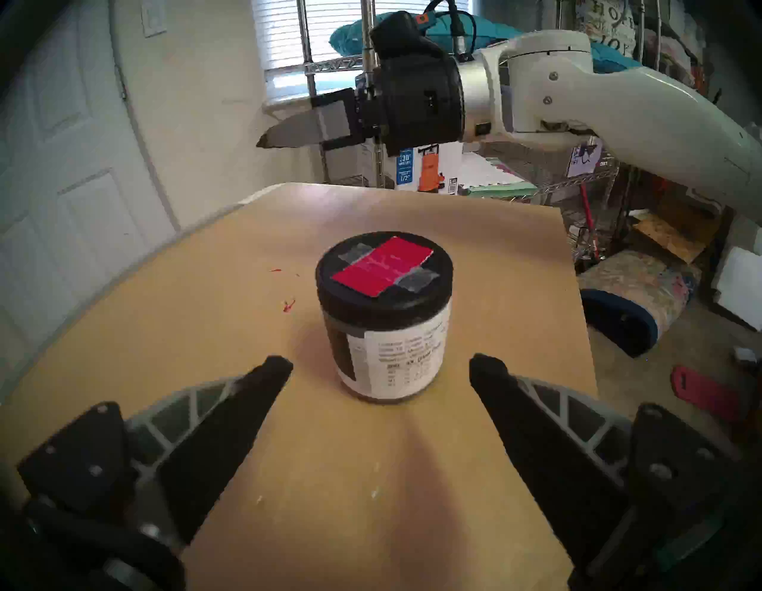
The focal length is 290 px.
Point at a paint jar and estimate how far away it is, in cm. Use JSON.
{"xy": [385, 284], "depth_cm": 13.5}
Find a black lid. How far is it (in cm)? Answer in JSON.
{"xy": [398, 308], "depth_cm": 12.4}
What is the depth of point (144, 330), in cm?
23.3
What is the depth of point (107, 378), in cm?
19.3
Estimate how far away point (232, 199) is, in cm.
95.5
